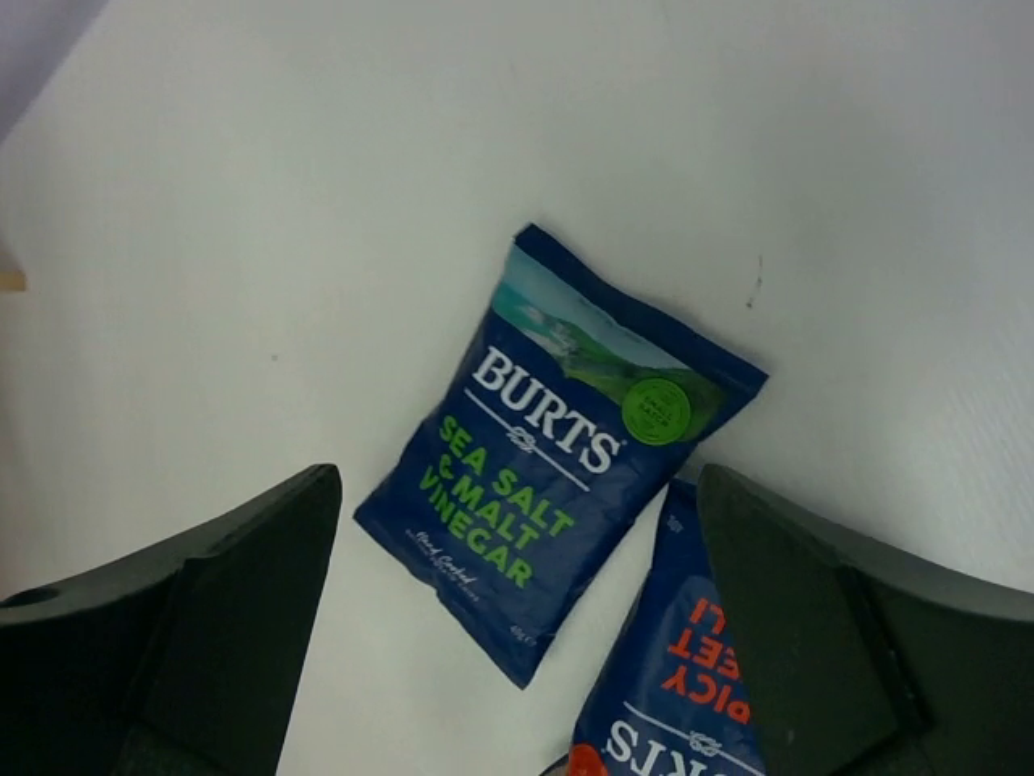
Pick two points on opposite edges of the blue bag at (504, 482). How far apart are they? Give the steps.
True size ≈ 18.5 cm
Edge pixels: (425, 583), (644, 305)
Size in the image = √((644 − 425)² + (583 − 305)²) = 354 px
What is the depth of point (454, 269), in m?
0.352
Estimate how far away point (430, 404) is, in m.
0.365
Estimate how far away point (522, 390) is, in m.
0.305
